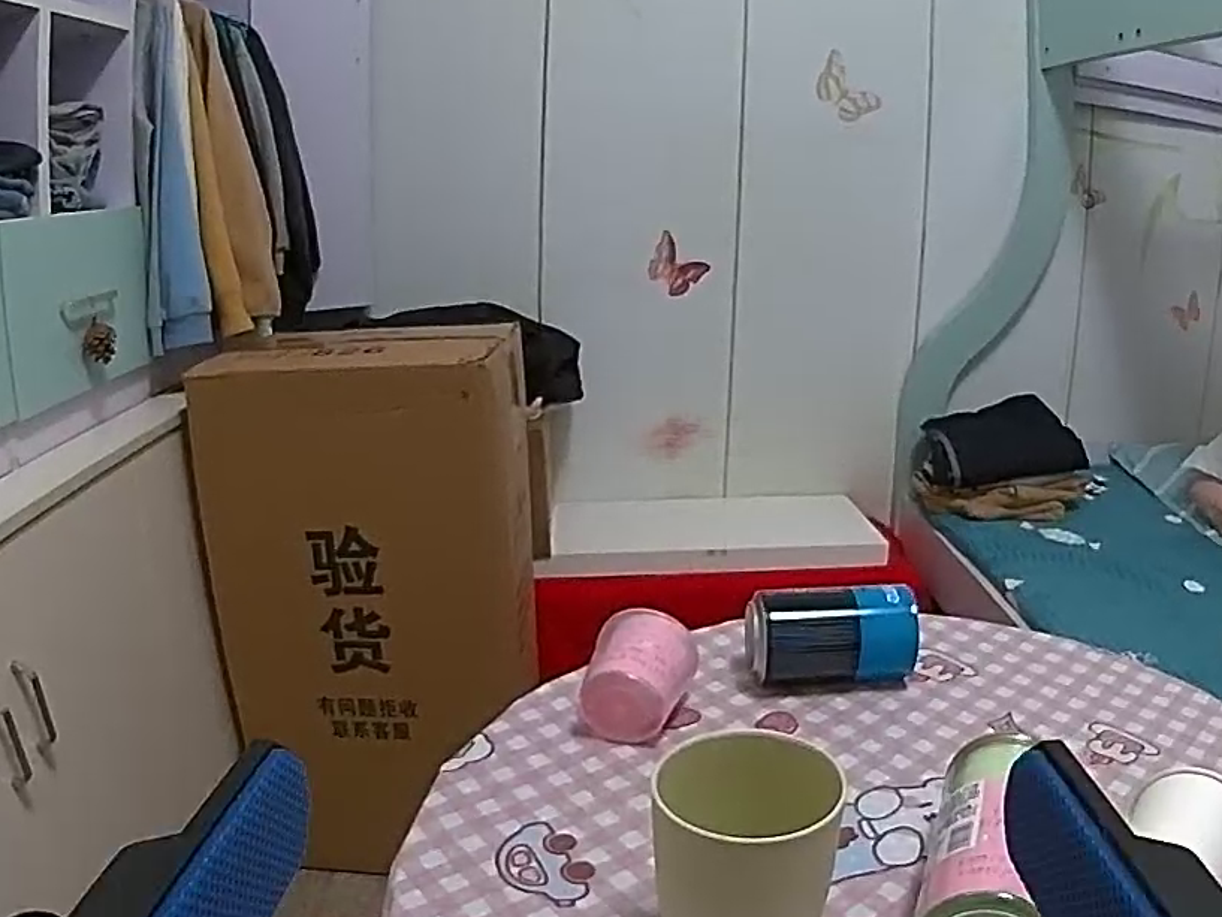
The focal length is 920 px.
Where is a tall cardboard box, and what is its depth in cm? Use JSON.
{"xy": [359, 471], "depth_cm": 114.8}
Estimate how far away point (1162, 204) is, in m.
1.81
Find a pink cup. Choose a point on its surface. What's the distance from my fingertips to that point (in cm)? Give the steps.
Where the fingertips would meet: pixel (655, 733), depth ~ 13.1 cm
Pink cup: pixel (642, 667), depth ~ 54.8 cm
Ahead = object depth - fingertip depth = 54.8 - 13.1 = 41.7 cm
Right of the fingertips ~ -0.8 cm
Down from the fingertips ~ 7.0 cm
Total distance = sqrt(ahead**2 + right**2 + down**2) = sqrt(41.7**2 + (-0.8)**2 + 7.0**2) = 42.3 cm
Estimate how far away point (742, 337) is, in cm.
186.6
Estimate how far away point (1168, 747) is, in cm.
51.7
